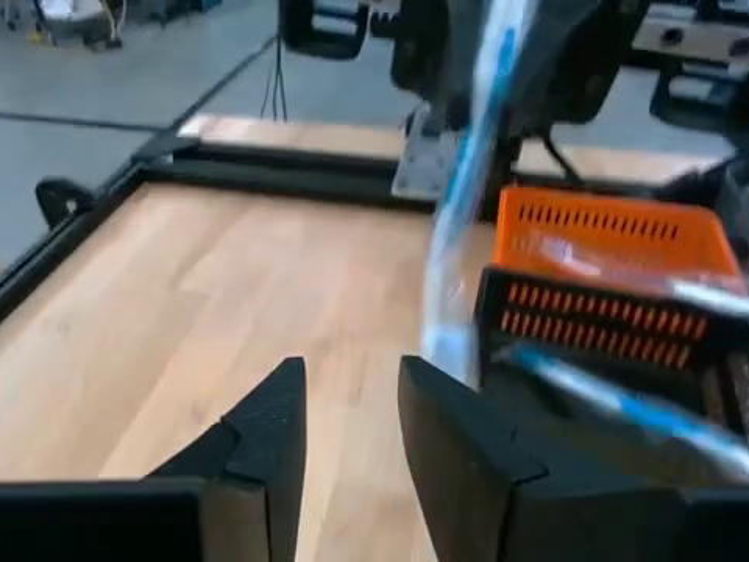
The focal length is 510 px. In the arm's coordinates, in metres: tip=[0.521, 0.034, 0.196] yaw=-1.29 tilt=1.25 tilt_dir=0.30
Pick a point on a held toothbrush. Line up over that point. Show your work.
Held toothbrush: at (470, 172)
Going straight down, the gripper lands: below the picture
Gap right in the picture: about 0.036 m
Gap up in the picture: about 0.052 m
Picture right, in the arm's axes = (cos(yaw), sin(yaw)) = (cos(-1.29), sin(-1.29)) = (0.277, -0.961)
Picture up, in the arm's axes = (-sin(yaw), cos(yaw)) = (0.961, 0.277)
Move = gap right * picture right + gap up * picture up = 0.036 * (0.277, -0.961) + 0.052 * (0.961, 0.277) = (0.060, -0.020) m
New position = tip + move = (0.521, 0.034) + (0.060, -0.020) = (0.581, 0.014) m
Distance to move = sqrt(0.060^2 + (-0.020)^2) = 0.063 m
Lined up already (within 0.02 m)? 0.063 >= 0.02, so no
